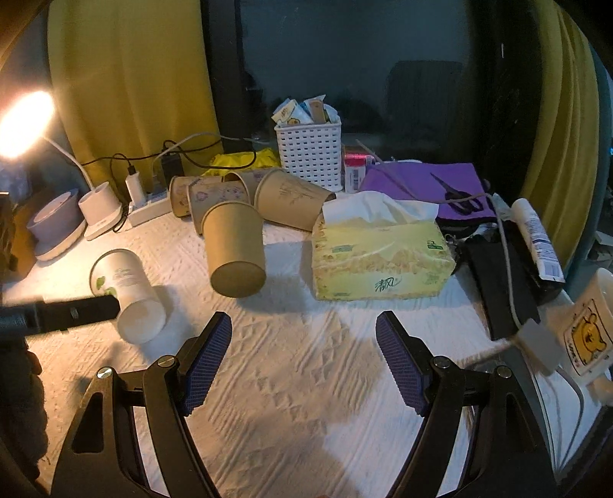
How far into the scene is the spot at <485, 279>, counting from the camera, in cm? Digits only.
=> 17.6
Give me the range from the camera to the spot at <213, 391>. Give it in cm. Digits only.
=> 14.8
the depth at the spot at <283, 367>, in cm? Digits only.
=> 16.4
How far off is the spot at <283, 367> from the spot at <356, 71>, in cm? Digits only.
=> 60.4
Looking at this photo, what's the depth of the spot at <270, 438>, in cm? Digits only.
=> 12.0
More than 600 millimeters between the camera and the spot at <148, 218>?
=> no
